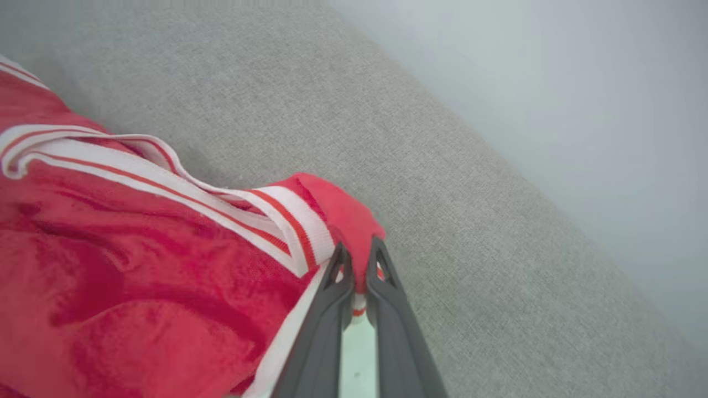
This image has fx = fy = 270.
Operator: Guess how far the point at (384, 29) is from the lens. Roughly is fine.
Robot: 41 centimeters.
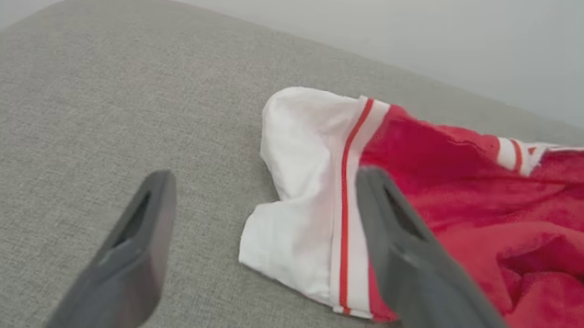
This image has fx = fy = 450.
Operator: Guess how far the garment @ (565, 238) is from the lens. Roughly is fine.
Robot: 21 centimeters.
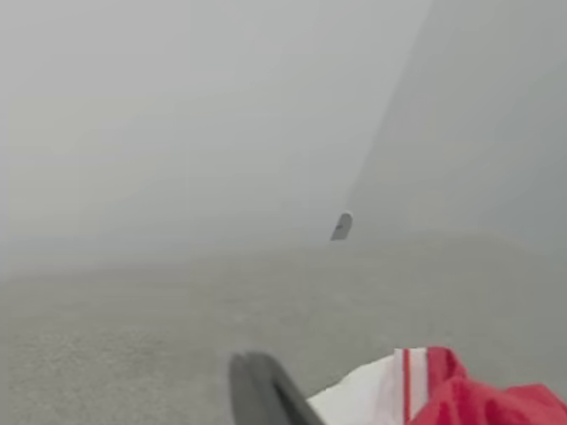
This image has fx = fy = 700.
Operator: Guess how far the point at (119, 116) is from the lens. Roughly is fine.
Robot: 63 centimeters.
